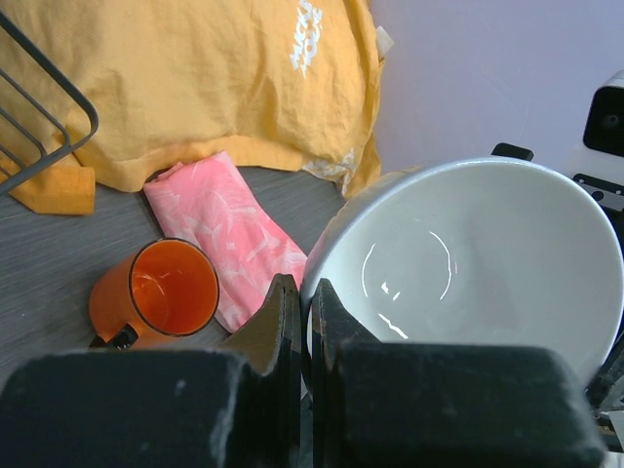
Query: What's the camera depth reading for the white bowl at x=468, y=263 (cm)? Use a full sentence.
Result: Looking through the camera, the white bowl at x=468, y=263 is about 18.2 centimetres away.
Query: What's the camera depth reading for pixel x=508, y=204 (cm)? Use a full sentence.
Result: Looking through the camera, pixel x=508, y=204 is about 15.6 centimetres away.
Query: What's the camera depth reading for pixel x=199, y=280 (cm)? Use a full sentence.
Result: Looking through the camera, pixel x=199, y=280 is about 36.9 centimetres away.
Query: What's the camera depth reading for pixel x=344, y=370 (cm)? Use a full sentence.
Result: Looking through the camera, pixel x=344, y=370 is about 3.7 centimetres away.
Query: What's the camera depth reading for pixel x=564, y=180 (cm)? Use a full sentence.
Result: Looking through the camera, pixel x=564, y=180 is about 12.9 centimetres away.
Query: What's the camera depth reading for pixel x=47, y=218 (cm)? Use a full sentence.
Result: Looking through the camera, pixel x=47, y=218 is about 34.4 centimetres away.
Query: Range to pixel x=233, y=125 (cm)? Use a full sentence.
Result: From the lens, pixel x=233, y=125 is about 51.3 centimetres away.
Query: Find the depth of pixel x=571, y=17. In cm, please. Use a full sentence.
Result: Measured from the camera, pixel x=571, y=17 is 58.4 centimetres away.
